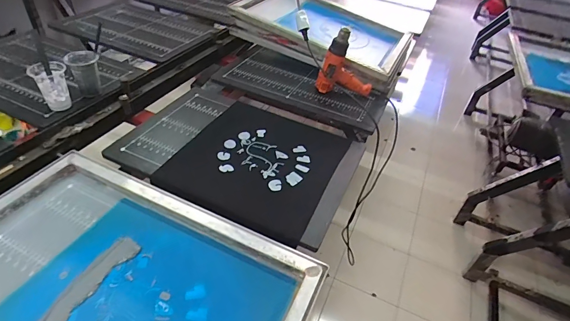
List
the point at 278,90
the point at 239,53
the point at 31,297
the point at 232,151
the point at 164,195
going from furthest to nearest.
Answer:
the point at 239,53, the point at 278,90, the point at 232,151, the point at 164,195, the point at 31,297

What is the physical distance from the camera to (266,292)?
640 millimetres

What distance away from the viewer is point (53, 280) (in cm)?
62.0

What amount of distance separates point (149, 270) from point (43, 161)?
16.57 inches

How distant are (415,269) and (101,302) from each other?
1.456m

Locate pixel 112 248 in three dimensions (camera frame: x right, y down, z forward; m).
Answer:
(-0.339, 0.173, 0.674)

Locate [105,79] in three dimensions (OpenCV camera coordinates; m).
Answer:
(-0.602, -0.271, 1.148)

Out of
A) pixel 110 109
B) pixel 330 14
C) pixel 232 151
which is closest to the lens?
pixel 232 151

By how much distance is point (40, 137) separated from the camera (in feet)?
2.904

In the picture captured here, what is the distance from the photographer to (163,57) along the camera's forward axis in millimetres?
1360

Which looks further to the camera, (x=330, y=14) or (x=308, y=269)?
(x=330, y=14)

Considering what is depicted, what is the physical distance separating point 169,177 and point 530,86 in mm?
1276

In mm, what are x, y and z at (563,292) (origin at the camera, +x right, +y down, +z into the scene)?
(1342, 633, 1650)

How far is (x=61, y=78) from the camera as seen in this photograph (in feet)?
3.232

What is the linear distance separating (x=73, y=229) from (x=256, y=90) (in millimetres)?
758

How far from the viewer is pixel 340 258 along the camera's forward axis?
1.674 meters

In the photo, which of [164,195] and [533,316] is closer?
[164,195]

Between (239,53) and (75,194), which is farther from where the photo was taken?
(239,53)

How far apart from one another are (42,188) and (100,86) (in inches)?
17.73

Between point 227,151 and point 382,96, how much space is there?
633 mm

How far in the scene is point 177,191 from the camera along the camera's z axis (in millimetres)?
824

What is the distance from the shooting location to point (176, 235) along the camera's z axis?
70.2 centimetres

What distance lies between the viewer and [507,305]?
1.576 meters
